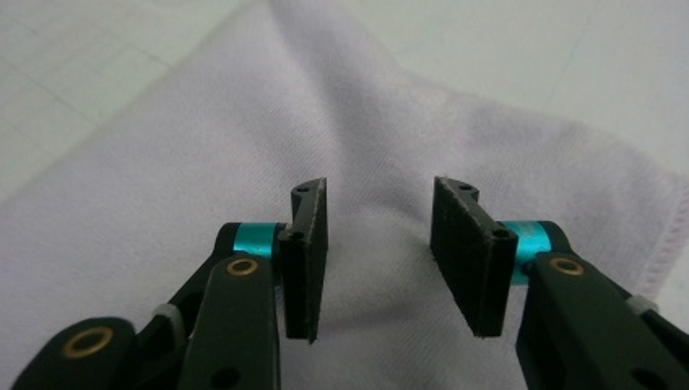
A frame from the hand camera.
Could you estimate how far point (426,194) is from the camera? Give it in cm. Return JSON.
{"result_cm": 15}
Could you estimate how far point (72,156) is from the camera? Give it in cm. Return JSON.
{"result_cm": 16}
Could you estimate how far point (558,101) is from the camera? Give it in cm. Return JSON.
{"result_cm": 17}
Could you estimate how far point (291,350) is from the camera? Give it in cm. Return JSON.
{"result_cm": 12}
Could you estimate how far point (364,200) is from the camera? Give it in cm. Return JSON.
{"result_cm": 15}
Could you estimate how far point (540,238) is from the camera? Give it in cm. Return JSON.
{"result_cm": 8}
